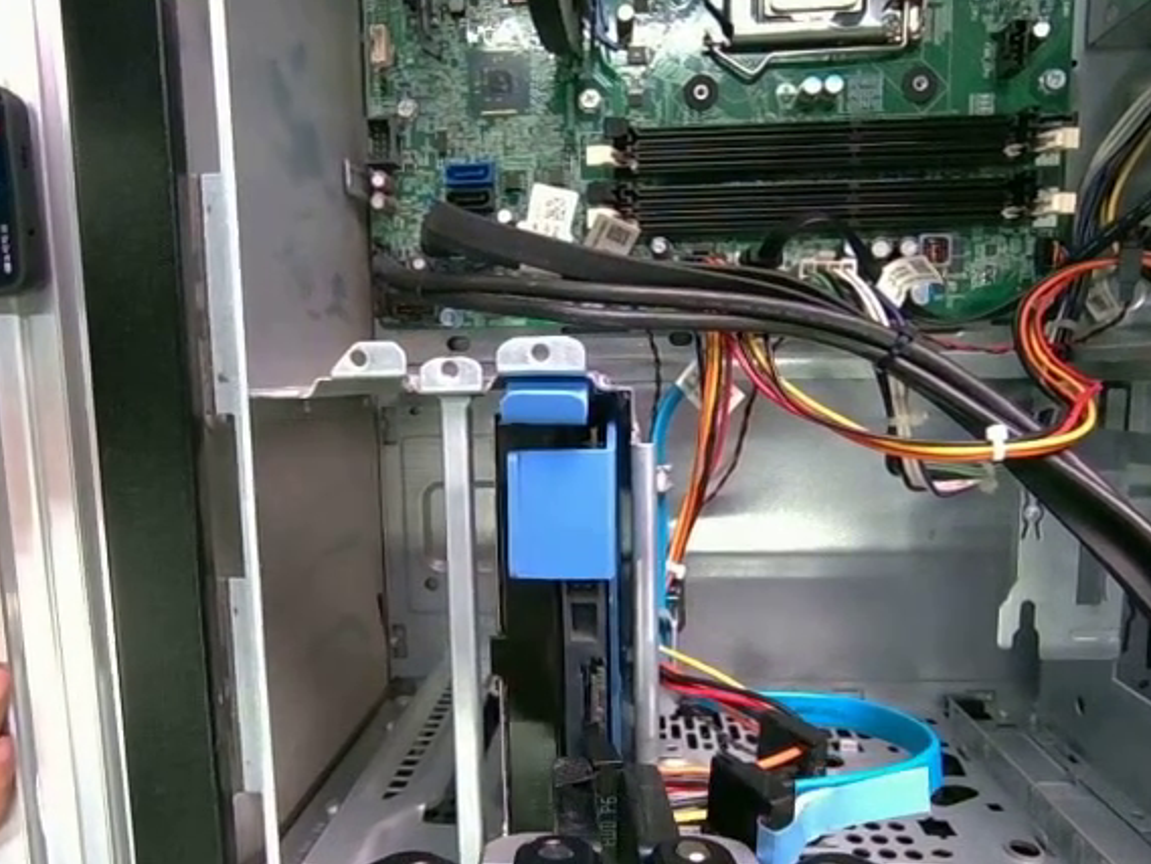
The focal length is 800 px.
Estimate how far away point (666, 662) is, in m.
0.223
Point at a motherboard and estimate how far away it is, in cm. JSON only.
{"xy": [733, 120], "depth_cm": 28.2}
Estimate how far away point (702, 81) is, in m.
0.280
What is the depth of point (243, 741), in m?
0.160
